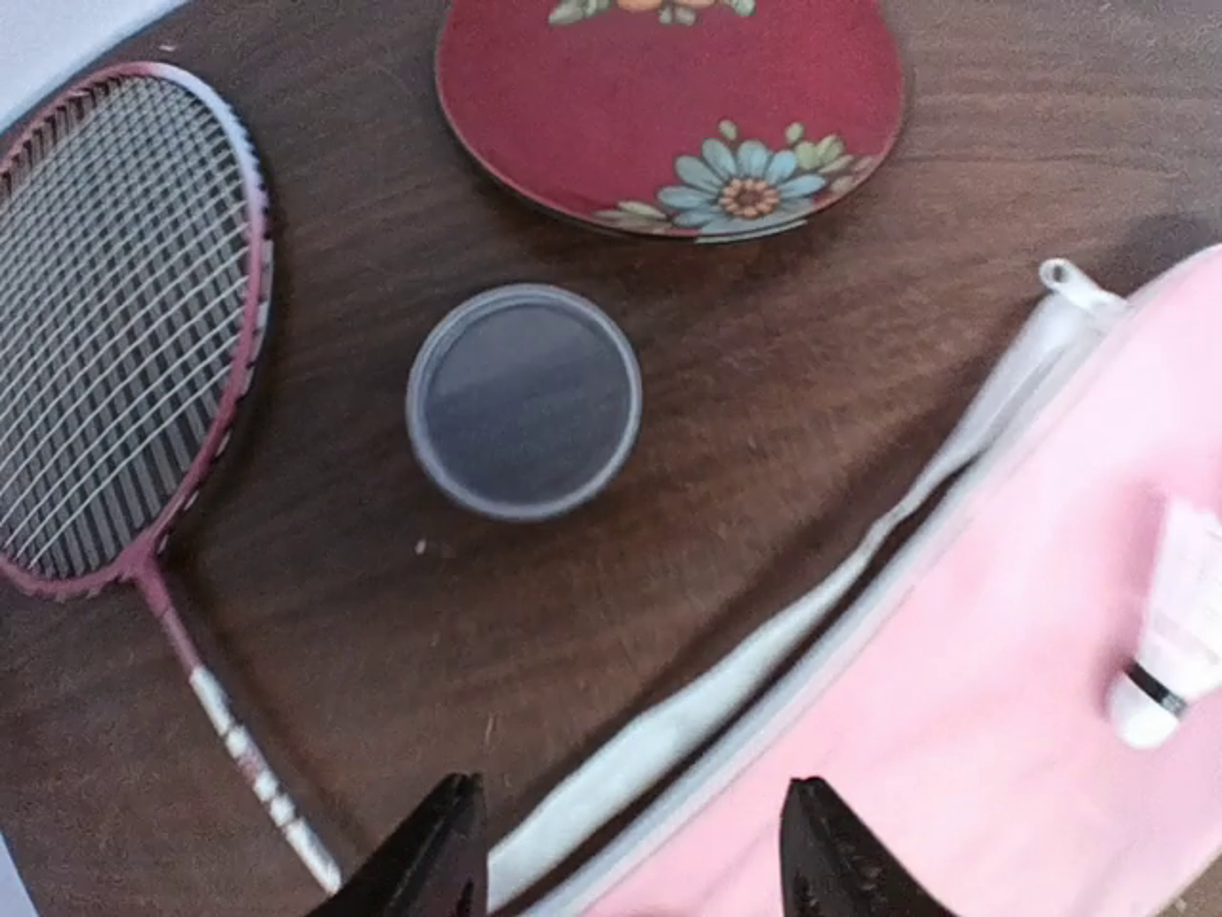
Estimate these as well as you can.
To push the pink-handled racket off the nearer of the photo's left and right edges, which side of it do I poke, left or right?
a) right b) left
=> a)
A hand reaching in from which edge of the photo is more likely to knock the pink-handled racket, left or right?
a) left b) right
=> a)
